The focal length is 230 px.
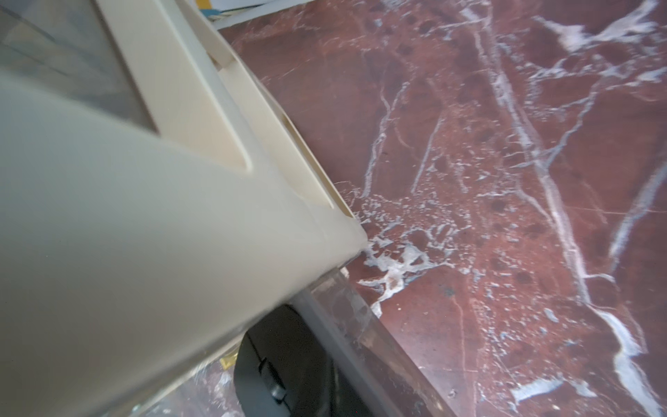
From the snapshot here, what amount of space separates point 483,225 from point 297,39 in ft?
0.81

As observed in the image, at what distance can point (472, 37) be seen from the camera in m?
0.20

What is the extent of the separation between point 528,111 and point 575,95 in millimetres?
33

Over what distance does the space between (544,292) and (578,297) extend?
2.0 centimetres

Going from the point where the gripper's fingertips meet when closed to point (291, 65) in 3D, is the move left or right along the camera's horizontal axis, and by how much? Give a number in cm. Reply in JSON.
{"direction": "left", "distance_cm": 3.9}

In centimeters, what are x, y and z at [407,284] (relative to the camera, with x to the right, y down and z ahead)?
(6.7, 6.2, 19.6)

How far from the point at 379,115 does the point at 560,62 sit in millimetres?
143

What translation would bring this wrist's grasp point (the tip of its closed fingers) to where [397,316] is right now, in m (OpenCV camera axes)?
(0.058, 0.036, 0.100)

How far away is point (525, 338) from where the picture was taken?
0.563 ft

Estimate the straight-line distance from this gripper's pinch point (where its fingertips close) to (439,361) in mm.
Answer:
141

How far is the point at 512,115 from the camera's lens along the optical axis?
0.19m

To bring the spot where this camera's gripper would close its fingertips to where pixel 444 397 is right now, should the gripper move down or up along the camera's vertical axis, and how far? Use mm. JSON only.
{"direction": "down", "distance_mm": 89}

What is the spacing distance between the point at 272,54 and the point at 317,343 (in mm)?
273

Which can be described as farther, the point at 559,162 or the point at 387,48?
the point at 387,48

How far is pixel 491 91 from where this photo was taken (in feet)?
0.64

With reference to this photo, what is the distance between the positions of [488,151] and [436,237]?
0.08m

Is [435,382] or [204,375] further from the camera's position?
[204,375]

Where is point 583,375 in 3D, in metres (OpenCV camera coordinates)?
(0.176, 0.110, 0.161)

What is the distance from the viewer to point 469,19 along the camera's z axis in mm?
207

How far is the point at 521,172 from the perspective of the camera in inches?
7.23

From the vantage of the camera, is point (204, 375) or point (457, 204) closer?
point (457, 204)

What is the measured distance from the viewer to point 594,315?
0.16 meters

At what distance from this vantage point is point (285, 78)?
250 millimetres

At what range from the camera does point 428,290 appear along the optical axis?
0.629 ft

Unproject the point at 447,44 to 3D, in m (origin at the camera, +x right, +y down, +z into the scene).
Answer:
(0.108, -0.134, 0.209)
